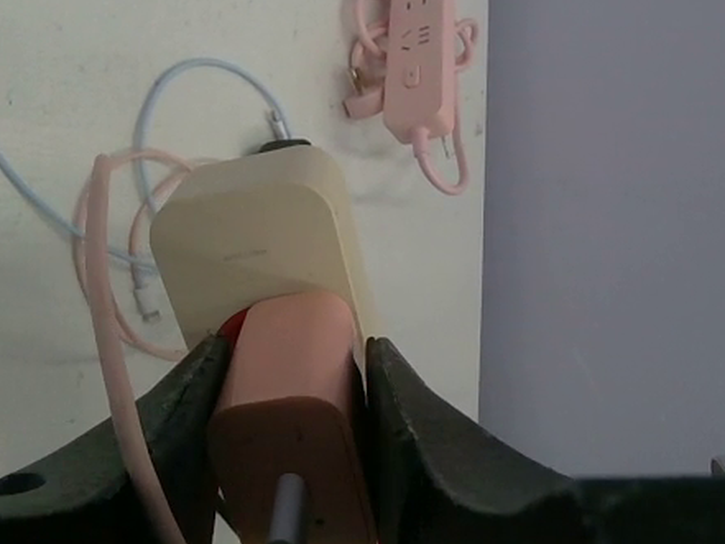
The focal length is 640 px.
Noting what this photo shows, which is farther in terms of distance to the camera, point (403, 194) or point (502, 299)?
point (502, 299)

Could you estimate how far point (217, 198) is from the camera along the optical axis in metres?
0.14

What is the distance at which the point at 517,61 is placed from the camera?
700 millimetres

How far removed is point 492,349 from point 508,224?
0.466 ft

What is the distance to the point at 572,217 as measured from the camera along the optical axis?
2.222 feet

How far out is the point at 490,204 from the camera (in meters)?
0.73

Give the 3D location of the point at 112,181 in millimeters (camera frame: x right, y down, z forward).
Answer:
(-125, -45, 314)

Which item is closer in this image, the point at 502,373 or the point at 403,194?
the point at 403,194

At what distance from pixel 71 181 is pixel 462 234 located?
16.46 inches

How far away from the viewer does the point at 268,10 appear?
15.67 inches

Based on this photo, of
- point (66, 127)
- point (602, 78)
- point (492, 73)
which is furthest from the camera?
point (492, 73)

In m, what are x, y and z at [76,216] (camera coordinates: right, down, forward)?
(-0.137, -0.027, 0.299)

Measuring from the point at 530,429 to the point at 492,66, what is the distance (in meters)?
0.41

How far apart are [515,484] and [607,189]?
63.8 centimetres

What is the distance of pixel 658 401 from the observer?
642 millimetres

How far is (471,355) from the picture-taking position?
67.0 centimetres

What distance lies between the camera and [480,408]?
747mm

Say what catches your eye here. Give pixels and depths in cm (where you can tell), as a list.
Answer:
- long cream plastic socket strip [257, 237]: 14.2 cm
- grey cable [280, 533]
